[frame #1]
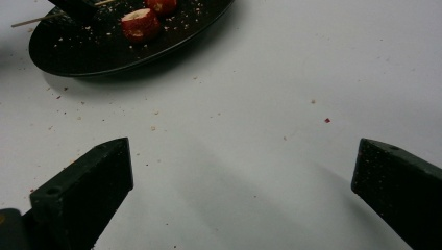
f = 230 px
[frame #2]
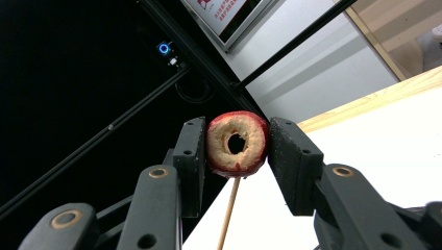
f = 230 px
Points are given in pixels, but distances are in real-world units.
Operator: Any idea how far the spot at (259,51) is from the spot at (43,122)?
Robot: The distance is about 1.351 meters.
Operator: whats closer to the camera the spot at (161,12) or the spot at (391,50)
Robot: I'd say the spot at (391,50).
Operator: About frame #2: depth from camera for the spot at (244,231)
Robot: That's 0.338 meters.
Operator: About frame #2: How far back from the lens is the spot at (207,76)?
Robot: Approximately 1.539 meters.
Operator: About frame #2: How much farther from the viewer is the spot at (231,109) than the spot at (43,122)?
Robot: 0.585 meters, approximately.
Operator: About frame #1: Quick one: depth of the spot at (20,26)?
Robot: 0.293 meters from the camera.
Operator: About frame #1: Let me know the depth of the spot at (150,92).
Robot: Depth: 0.172 meters.
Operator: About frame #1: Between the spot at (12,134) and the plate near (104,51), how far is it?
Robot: Just about 0.096 meters.
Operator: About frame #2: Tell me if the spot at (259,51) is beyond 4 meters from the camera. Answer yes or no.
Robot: No.
